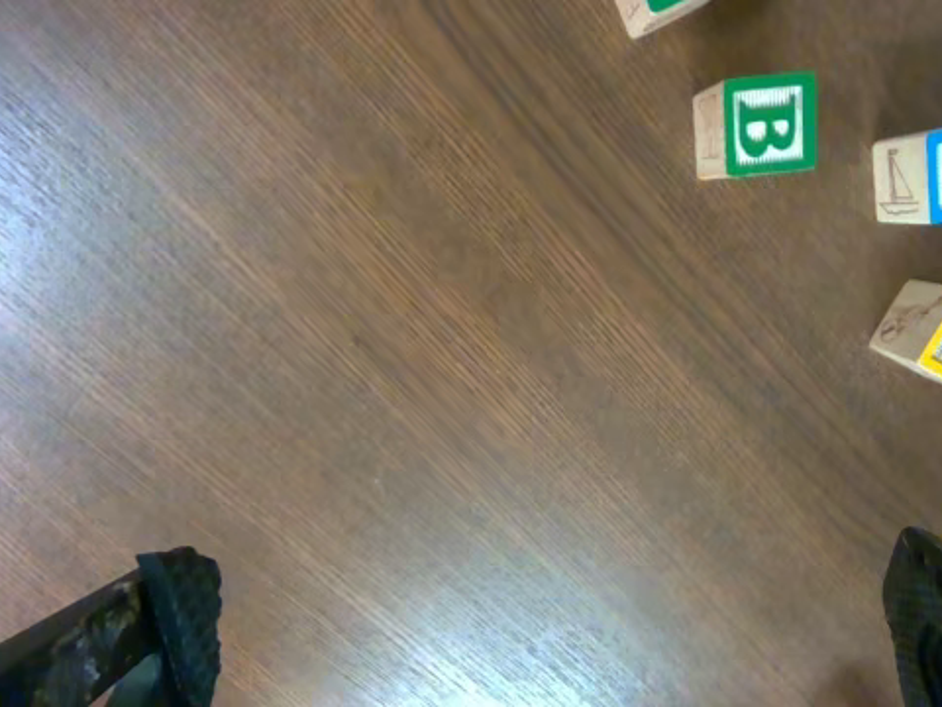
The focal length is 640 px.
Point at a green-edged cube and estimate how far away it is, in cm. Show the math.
Position in the image: (756, 108)
Edge pixels: (695, 129), (814, 122)
Apparent size = sqrt((814 - 695)^2 + (129 - 122)^2) = 119 px
Physical size ≈ 3.9 cm
Depth = focal length * physical size / apparent size = 640 * 3.9 / 119 = 21.0 cm
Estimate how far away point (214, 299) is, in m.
0.234
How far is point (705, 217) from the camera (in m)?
0.238
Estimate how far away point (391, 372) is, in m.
0.244
